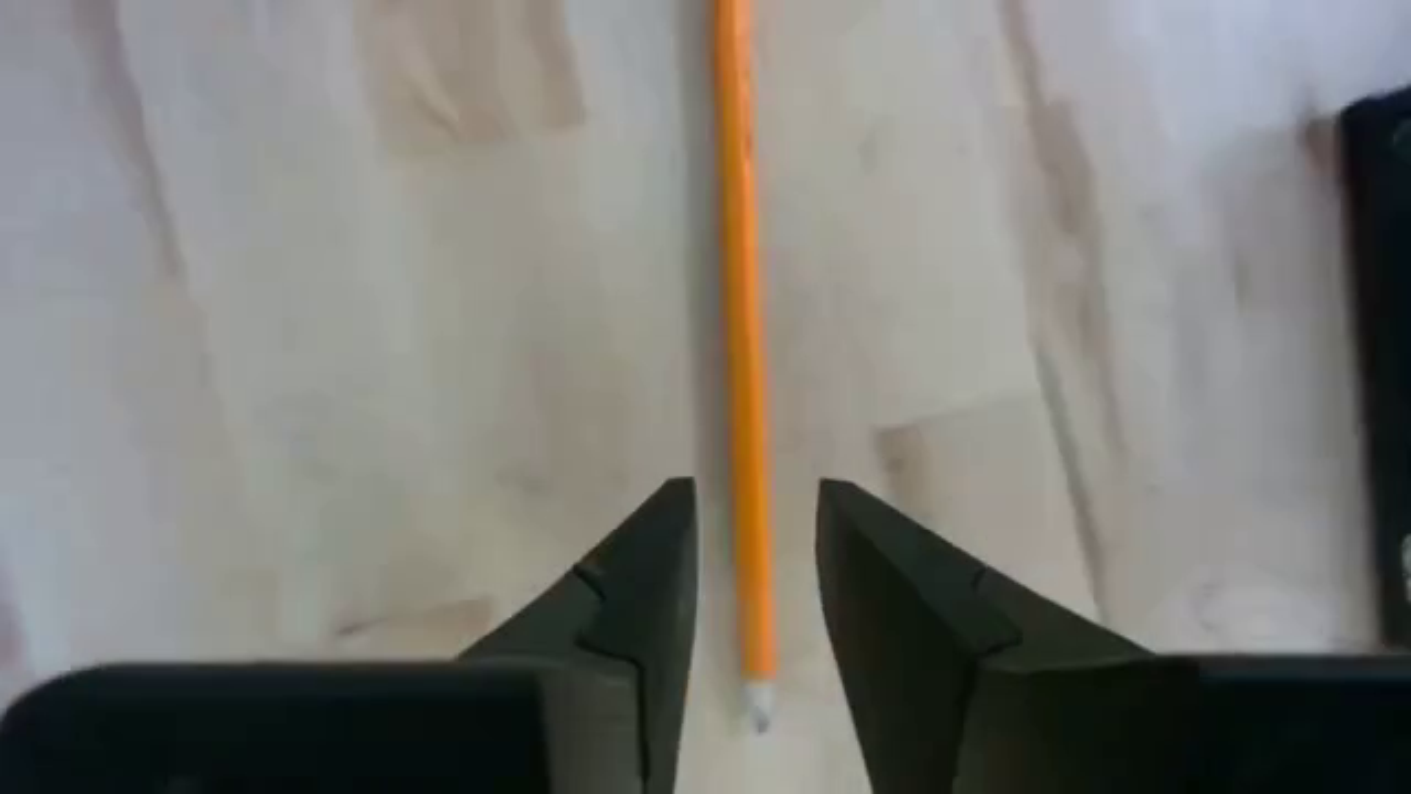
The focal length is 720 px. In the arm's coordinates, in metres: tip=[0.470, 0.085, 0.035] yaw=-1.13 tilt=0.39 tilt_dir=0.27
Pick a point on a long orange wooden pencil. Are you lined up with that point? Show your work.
Long orange wooden pencil: pixel (739, 331)
Where the gripper would land: (739, 489)
Gap right in the image ~ -0.001 m
Gap up in the image ~ 0.034 m
Image right, in the arm's axes = (cos(yaw), sin(yaw)) = (cos(-1.13), sin(-1.13)) = (0.427, -0.904)
Image up, in the arm's axes = (-sin(yaw), cos(yaw)) = (0.904, 0.427)
Move = gap right * image right + gap up * image up = -0.001 * (0.427, -0.904) + 0.034 * (0.904, 0.427) = (0.030, 0.015) m
New position = tip + move = (0.470, 0.085) + (0.030, 0.015) = (0.500, 0.100) m
Distance to move = sqrt(0.030**2 + 0.015**2) = 0.034 m
Lined up (within 0.02 m)? 0.034 >= 0.02, so no
